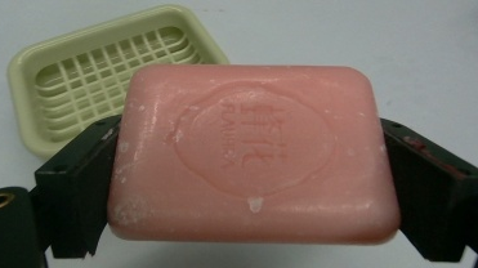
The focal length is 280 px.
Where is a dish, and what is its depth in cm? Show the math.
Position in the image: (80, 71)
Endpoints: (16, 114), (197, 18)
Size in the image = √((197 - 16)² + (114 - 18)²) = 205 px
True size ≈ 12.3 cm
Depth = focal length × true size / size in the image = 280 × 12.3 / 205 = 16.8 cm
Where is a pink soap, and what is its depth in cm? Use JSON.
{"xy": [251, 157], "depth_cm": 7.2}
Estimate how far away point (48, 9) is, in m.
0.238
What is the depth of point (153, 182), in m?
0.070
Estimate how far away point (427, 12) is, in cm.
25.8
